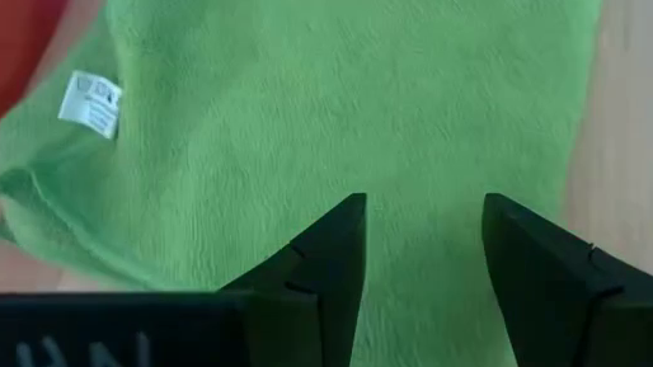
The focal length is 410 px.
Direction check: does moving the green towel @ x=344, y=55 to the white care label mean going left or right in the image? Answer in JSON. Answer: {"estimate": "left"}
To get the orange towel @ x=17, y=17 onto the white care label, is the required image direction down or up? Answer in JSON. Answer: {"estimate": "down"}
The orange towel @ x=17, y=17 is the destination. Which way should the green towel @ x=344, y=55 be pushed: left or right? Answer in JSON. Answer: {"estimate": "left"}
